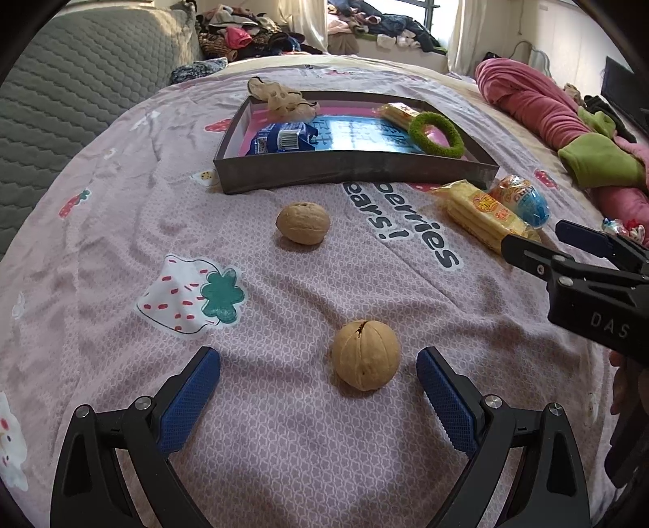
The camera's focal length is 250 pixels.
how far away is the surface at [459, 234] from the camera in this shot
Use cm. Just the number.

17.4

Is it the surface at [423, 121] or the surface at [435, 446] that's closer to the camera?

surface at [435, 446]

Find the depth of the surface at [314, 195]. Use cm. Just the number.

20.8

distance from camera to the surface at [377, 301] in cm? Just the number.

13.8

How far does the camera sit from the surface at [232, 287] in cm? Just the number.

14.4

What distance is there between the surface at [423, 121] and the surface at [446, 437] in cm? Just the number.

32.3

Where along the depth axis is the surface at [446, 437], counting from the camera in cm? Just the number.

8.9

